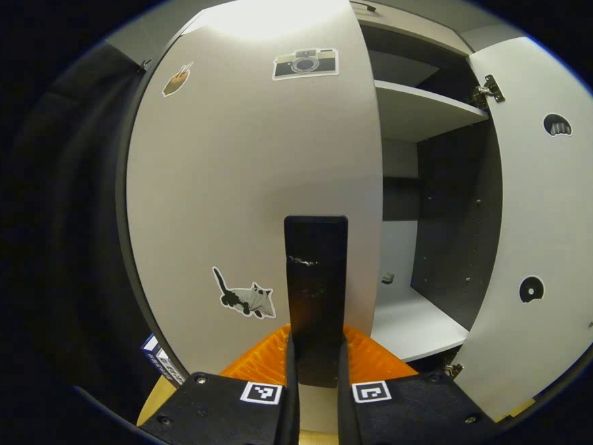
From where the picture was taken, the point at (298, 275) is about 0.101m away.
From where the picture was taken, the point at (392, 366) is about 0.076m away.
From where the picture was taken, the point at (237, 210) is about 0.144m away.
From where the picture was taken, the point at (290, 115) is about 0.133m away.
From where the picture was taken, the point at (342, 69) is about 0.126m away.
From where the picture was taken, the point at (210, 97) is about 0.131m away.
